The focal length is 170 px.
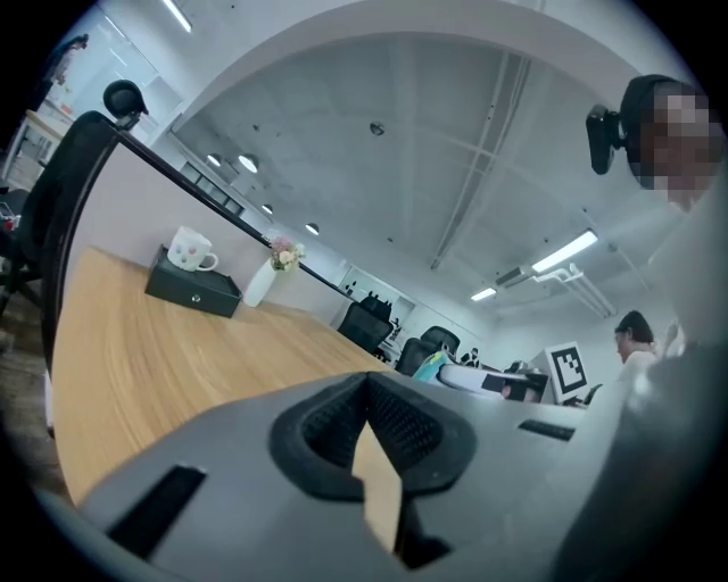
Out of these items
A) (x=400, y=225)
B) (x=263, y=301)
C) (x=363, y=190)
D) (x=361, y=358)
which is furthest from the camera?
(x=400, y=225)

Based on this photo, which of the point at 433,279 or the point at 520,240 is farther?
the point at 433,279

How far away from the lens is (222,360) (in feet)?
0.871

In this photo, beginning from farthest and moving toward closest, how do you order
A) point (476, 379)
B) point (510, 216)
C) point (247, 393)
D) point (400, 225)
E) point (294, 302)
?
point (400, 225), point (510, 216), point (294, 302), point (247, 393), point (476, 379)

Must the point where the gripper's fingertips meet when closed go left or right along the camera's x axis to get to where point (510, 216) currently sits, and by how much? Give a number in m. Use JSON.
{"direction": "right", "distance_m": 2.357}

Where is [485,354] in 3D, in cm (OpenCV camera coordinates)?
(369.7, 200.6, 447.3)

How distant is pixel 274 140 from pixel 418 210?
13.744 feet

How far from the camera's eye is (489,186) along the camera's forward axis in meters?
2.027

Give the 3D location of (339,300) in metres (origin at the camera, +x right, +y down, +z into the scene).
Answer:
(-0.244, 0.113, 1.645)

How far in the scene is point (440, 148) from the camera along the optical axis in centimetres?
201.5

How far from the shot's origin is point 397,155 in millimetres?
2562

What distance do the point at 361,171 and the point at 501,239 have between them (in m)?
3.217

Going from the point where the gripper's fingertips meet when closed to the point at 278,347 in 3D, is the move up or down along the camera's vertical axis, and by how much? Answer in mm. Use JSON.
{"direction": "down", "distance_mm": 122}

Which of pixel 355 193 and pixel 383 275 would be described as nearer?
pixel 355 193

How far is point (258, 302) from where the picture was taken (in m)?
0.640

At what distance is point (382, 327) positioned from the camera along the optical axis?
5.657 ft

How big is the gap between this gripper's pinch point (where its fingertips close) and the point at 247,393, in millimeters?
283

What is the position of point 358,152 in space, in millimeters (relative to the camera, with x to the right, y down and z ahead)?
(-118, -2733, 2913)

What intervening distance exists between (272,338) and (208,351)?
0.246 metres

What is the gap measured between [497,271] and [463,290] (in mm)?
1593

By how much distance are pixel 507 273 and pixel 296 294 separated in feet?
11.416

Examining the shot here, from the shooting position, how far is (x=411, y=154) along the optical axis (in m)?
2.401

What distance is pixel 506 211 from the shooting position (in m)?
2.169

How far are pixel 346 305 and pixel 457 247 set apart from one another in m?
3.347

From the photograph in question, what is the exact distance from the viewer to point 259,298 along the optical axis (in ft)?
2.059

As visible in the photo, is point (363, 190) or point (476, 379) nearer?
point (476, 379)

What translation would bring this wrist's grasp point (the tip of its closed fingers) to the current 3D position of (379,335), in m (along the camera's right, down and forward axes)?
(0.139, 0.421, 1.585)
